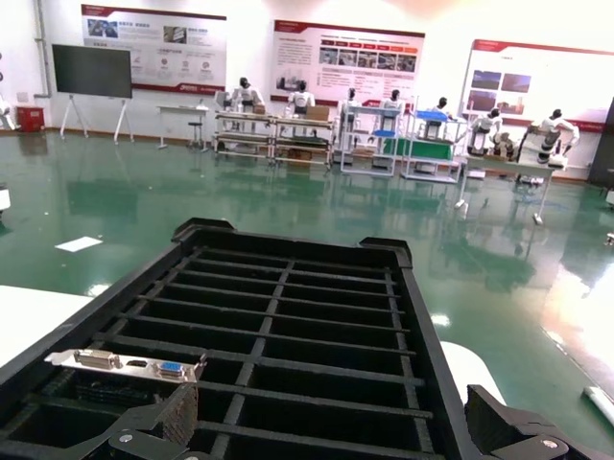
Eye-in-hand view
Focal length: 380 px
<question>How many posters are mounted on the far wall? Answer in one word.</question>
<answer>Three</answer>
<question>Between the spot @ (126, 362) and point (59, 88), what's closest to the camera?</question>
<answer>The spot @ (126, 362).</answer>
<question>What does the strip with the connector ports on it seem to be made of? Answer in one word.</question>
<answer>Metal</answer>
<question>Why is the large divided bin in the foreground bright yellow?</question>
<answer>The divided bin in the foreground is black, not yellow.</answer>
